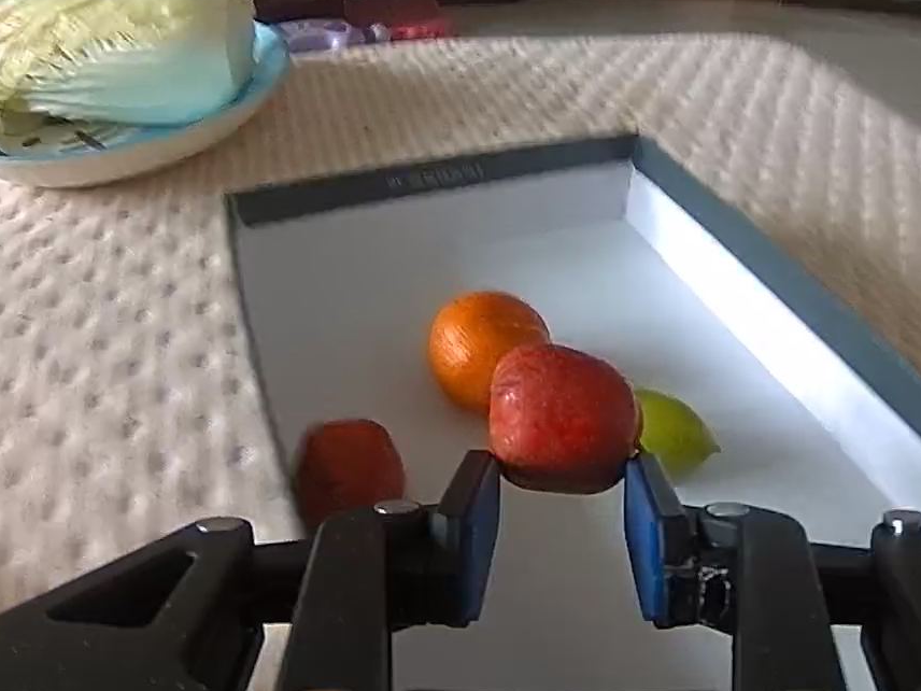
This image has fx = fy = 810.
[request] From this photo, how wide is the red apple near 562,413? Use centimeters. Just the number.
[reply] 2.8
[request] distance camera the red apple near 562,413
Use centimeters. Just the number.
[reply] 14.6
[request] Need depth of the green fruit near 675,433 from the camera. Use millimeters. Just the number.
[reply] 219
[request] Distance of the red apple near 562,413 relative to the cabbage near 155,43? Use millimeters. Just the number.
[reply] 309
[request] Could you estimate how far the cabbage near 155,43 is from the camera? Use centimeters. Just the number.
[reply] 34.0
